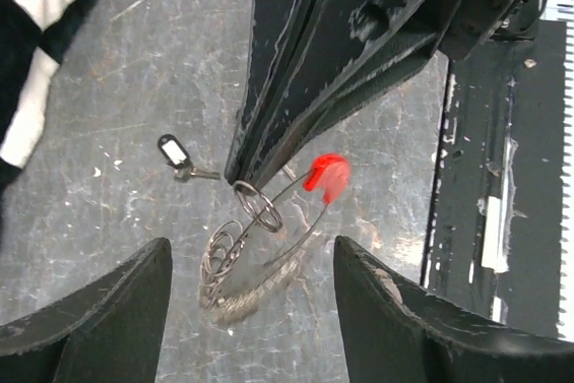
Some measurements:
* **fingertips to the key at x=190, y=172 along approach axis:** 0.234m
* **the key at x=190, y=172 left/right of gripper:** Left
